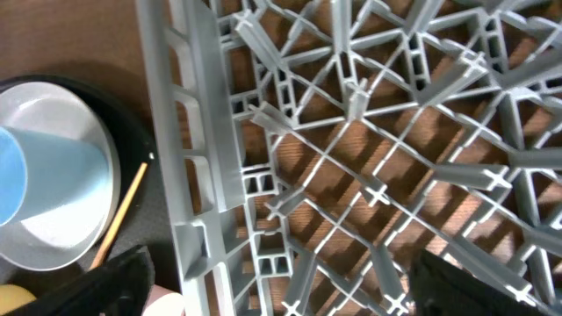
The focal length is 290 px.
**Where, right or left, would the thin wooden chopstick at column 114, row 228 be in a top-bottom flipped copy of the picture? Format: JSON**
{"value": "left"}

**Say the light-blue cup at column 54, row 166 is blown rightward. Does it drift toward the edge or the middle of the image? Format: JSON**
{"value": "the middle"}

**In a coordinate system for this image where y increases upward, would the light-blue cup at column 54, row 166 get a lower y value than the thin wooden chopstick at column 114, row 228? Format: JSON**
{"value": "no"}

